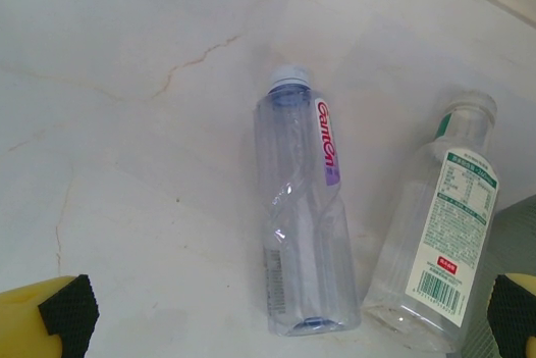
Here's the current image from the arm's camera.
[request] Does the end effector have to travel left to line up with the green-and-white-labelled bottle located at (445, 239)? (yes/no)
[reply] no
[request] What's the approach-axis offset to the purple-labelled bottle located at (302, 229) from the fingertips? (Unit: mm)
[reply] approximately 128 millimeters
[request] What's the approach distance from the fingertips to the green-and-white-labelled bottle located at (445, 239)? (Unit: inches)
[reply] approximately 5.0 inches
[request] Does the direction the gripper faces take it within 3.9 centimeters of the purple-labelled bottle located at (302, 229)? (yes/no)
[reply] no
